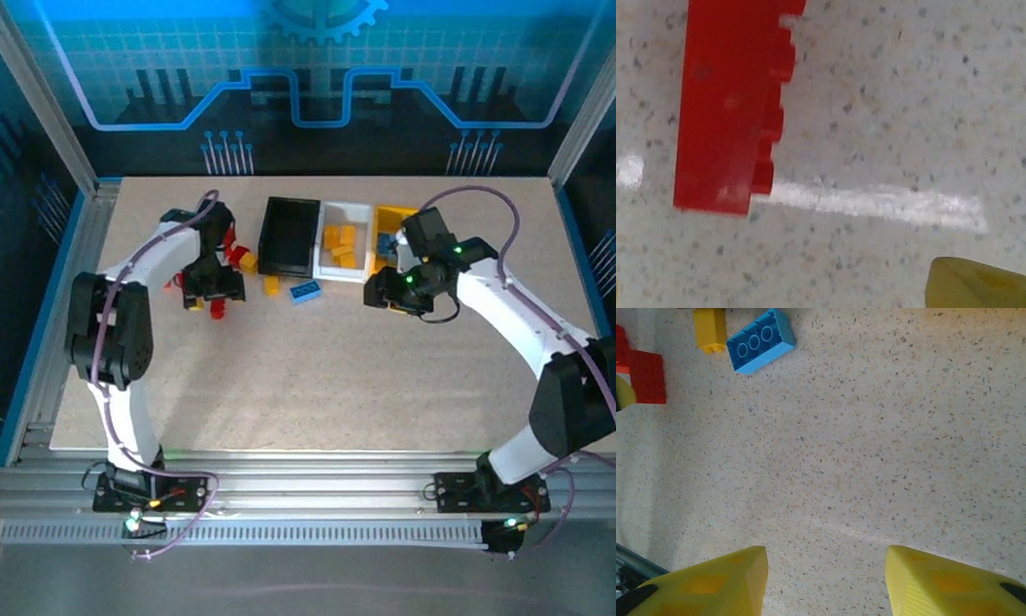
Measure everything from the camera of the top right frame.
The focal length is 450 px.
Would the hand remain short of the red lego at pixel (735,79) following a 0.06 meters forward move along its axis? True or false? False.
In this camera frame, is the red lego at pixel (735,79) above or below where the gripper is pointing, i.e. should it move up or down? up
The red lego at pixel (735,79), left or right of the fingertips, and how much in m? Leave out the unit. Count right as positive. -0.008
